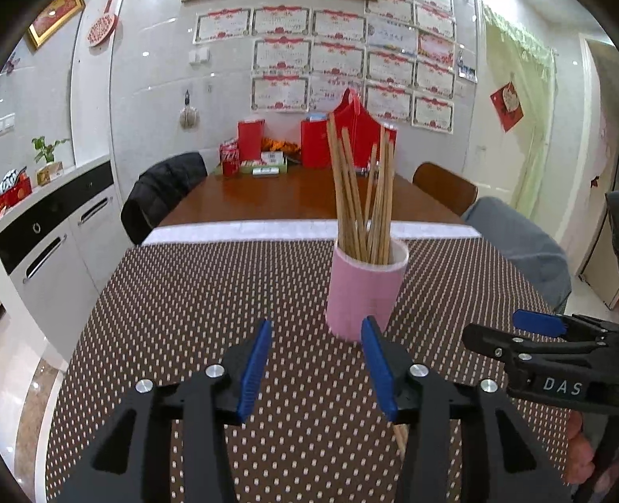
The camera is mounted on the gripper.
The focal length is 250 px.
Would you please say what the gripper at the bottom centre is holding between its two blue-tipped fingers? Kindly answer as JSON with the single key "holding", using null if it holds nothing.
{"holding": null}

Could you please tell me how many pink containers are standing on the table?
There is one pink container standing on the table.

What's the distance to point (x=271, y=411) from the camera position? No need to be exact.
19 cm

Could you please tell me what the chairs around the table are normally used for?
Chairs are normally used for sitting on.

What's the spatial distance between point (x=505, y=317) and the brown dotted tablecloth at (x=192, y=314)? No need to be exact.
47 cm

